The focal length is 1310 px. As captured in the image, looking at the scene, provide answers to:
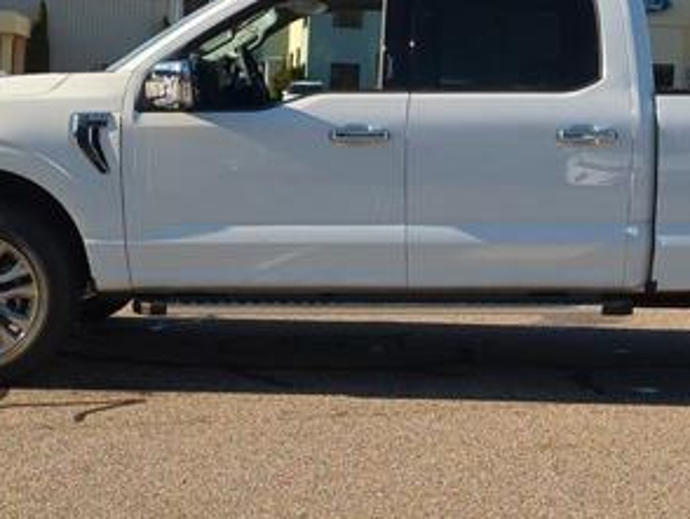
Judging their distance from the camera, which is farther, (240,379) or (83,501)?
(240,379)

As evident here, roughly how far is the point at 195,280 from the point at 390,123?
1.22 m

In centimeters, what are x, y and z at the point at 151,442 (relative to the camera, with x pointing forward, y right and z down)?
(575, -81, 77)

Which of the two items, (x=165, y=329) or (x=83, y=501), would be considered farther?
(x=165, y=329)

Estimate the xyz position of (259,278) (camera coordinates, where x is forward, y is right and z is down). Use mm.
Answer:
(6455, -409, 86)

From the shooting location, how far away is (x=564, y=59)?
6.39 m

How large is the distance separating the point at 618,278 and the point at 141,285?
232 centimetres

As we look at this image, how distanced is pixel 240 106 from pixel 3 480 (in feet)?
6.92

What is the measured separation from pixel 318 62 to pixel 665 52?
147ft

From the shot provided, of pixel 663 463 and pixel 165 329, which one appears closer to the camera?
pixel 663 463

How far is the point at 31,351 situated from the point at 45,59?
50.3m

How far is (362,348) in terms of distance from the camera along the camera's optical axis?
775 centimetres

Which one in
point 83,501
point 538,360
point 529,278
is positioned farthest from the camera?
point 538,360

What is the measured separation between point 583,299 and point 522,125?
2.99 ft

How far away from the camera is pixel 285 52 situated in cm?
666

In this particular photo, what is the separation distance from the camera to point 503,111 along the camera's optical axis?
629 cm

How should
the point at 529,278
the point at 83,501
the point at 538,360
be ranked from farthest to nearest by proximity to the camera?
the point at 538,360 > the point at 529,278 > the point at 83,501

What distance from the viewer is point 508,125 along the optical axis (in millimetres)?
6276

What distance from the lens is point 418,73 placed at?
21.0ft

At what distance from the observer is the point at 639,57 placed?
636 centimetres

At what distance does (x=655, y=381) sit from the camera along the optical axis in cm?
701

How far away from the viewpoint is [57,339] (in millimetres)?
6573

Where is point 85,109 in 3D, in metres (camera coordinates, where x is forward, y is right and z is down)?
(6.45, -1.24, -0.73)
